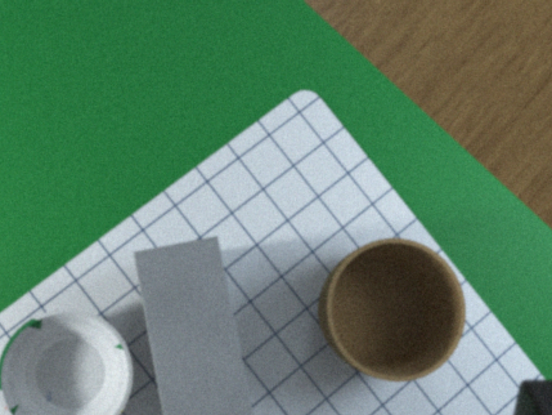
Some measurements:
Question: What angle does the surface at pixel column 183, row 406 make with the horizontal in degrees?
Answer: 0

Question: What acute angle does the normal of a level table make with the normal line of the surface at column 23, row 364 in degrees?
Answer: 54

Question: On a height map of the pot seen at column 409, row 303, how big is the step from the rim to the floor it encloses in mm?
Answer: 59

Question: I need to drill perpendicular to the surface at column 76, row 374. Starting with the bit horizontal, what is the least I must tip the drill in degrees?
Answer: 90

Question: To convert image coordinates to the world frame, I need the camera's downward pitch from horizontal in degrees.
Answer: 77

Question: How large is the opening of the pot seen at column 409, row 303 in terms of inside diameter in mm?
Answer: 95

